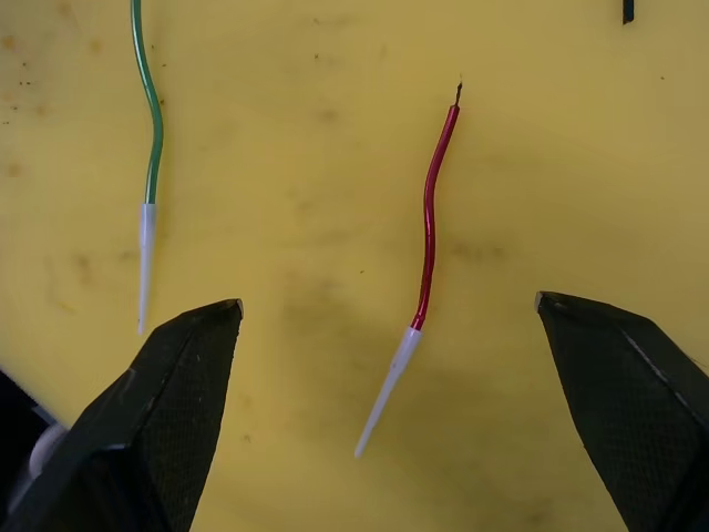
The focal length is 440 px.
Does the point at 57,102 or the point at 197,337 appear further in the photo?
the point at 57,102

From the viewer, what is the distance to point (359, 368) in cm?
13.2

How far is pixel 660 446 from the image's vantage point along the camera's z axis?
6.4cm

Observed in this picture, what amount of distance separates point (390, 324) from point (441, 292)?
0.018 metres

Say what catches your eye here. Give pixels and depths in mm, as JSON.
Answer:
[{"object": "red candle", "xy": [429, 222], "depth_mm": 129}, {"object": "green candle", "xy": [157, 125], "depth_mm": 143}]

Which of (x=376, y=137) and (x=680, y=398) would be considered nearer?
(x=680, y=398)

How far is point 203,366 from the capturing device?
0.079m

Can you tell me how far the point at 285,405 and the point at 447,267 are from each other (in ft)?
0.212

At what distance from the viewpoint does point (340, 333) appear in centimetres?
13.3

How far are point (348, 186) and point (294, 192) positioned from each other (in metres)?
0.018

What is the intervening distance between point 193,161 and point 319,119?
44 mm

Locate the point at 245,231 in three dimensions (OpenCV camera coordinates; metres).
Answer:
(-0.035, -0.011, 0.139)

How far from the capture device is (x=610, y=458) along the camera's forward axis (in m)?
0.076

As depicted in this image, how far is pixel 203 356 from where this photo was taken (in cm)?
8.0

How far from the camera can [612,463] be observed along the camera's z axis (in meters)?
0.075

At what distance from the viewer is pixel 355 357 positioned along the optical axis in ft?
0.434

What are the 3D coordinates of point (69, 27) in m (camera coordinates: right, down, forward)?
(-0.101, -0.085, 0.152)

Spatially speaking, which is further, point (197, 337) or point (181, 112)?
point (181, 112)
